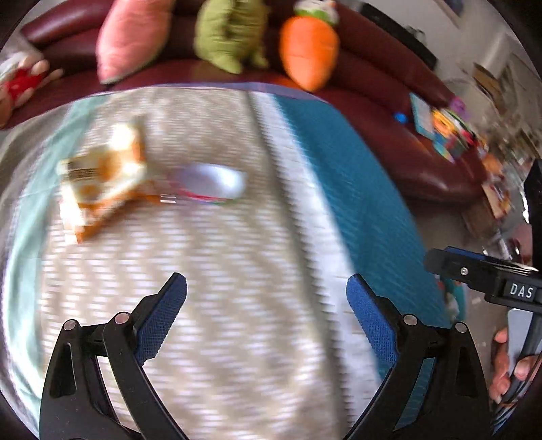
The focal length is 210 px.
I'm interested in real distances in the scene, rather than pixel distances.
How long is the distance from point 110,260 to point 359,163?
0.390 m

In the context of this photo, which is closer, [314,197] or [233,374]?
[233,374]

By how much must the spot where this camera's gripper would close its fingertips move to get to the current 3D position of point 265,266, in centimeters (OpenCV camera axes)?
(0.0, 1.1, 6.8)

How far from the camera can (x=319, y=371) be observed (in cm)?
15.4

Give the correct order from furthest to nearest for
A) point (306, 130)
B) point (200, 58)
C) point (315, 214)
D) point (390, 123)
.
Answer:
1. point (390, 123)
2. point (200, 58)
3. point (306, 130)
4. point (315, 214)

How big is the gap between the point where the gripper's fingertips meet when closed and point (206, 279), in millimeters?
71

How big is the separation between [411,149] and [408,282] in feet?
2.260

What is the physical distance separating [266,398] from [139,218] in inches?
8.22

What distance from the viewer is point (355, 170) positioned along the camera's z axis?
0.322 metres

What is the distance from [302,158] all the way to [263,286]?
19.4 centimetres

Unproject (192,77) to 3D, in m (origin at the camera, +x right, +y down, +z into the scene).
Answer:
(-0.202, -0.395, 0.455)

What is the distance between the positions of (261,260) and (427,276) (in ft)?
0.918

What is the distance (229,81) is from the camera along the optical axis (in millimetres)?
473

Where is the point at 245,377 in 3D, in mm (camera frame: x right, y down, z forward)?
(-17, 134, 139)

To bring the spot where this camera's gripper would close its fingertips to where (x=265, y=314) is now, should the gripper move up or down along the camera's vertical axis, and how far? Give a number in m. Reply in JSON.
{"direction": "down", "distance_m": 0.050}

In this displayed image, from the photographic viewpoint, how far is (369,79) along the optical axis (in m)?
0.798

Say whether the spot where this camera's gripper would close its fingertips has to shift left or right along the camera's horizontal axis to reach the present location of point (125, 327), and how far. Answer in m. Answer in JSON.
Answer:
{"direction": "left", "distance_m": 0.053}

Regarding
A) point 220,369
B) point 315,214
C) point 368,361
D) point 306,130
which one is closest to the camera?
point 220,369

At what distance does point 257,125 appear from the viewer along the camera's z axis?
31.3 cm

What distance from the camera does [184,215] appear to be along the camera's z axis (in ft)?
0.656

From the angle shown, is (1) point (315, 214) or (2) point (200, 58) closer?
(1) point (315, 214)

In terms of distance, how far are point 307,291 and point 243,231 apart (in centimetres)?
8.8

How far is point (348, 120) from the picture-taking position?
59.5 cm

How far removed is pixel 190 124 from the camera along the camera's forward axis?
0.274m

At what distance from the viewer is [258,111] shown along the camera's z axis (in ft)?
1.104

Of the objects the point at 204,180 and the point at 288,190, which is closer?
the point at 204,180

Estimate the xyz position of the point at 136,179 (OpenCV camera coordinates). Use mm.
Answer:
(-118, -37, 162)
